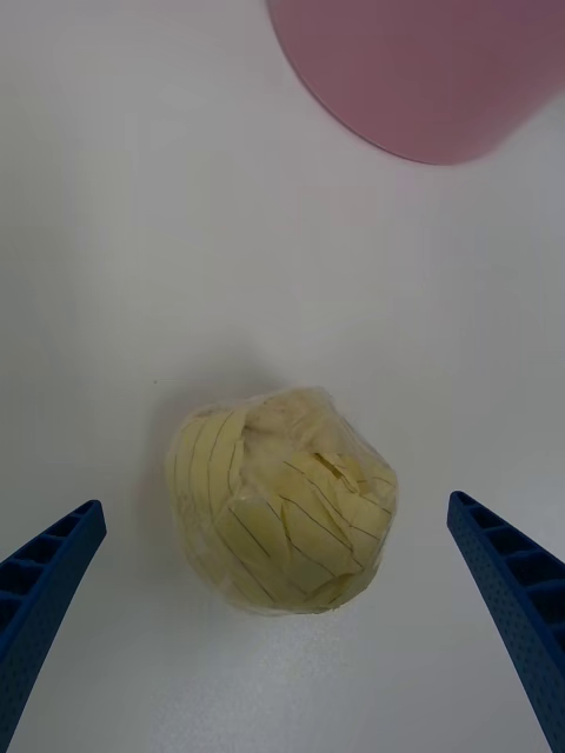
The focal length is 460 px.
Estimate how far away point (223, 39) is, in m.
0.200
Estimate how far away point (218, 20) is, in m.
0.202
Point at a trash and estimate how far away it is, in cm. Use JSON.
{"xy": [284, 515], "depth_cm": 10.9}
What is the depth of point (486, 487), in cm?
19.4
